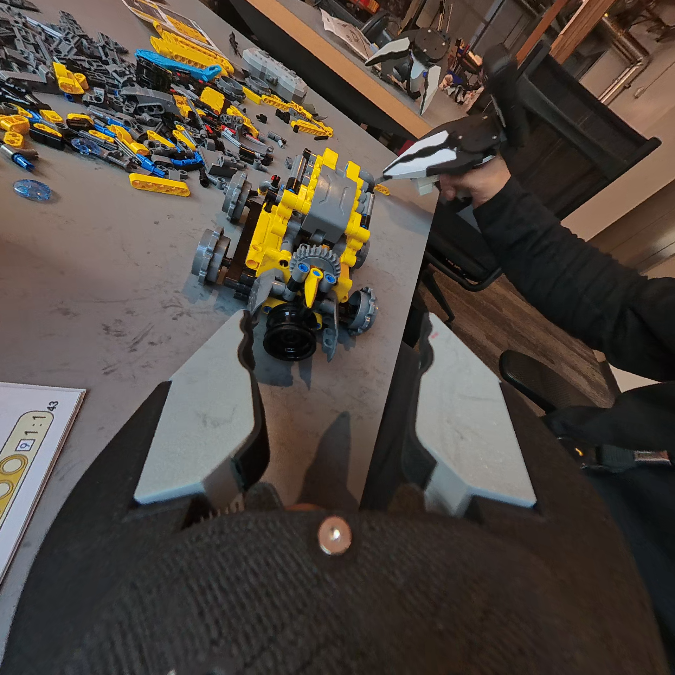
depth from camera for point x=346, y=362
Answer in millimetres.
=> 216 millimetres.
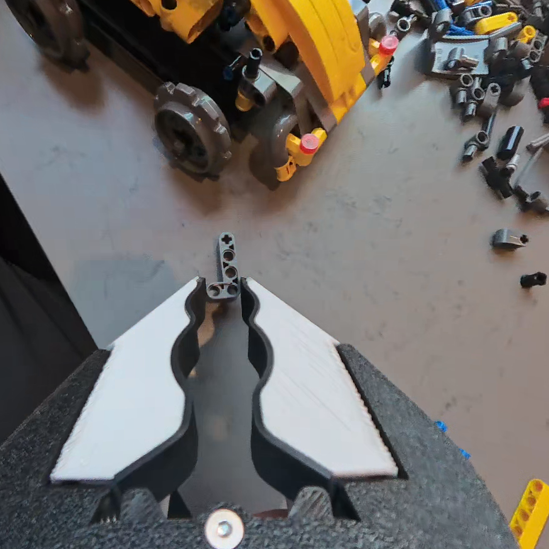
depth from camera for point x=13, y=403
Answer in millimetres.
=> 210 millimetres.
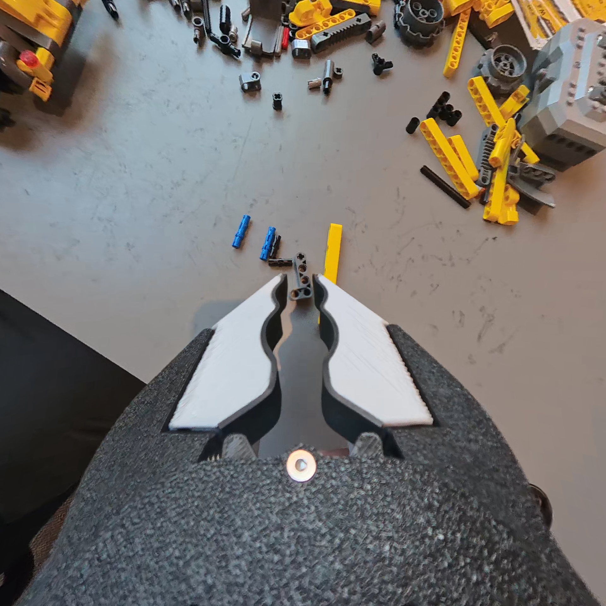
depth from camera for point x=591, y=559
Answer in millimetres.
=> 169 millimetres.
